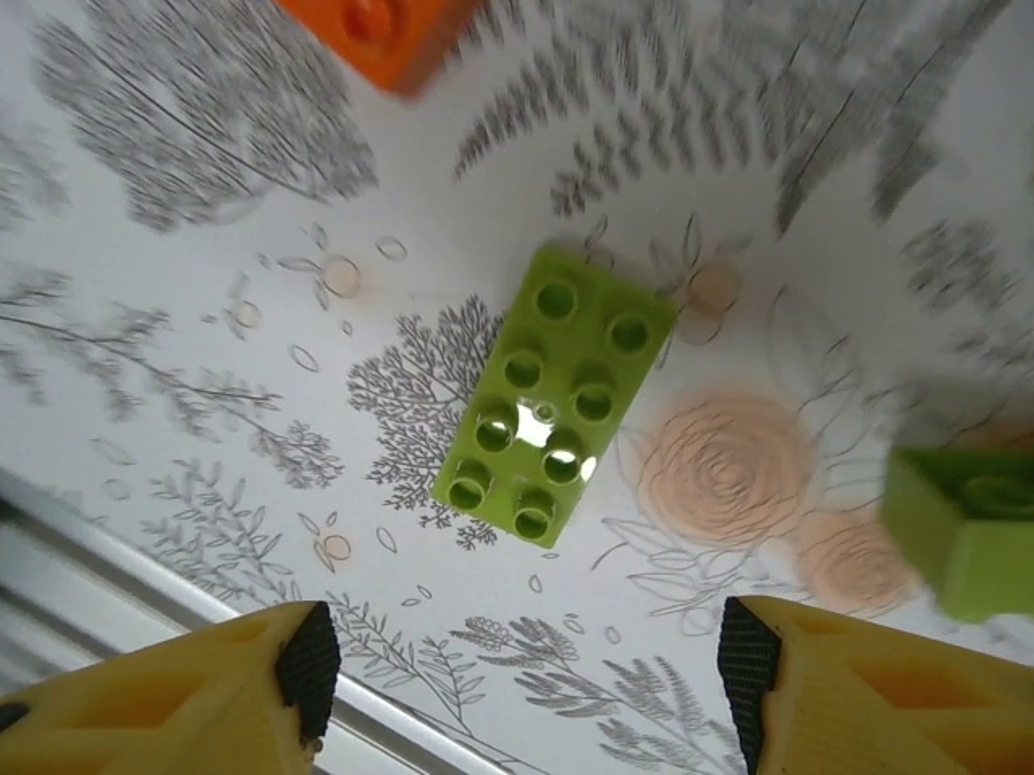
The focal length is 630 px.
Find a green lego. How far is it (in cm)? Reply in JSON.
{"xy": [584, 335], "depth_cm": 13.0}
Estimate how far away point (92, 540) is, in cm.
17.6
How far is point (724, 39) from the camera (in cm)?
11.7
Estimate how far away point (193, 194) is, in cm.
14.0
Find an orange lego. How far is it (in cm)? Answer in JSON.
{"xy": [396, 41], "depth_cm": 10.7}
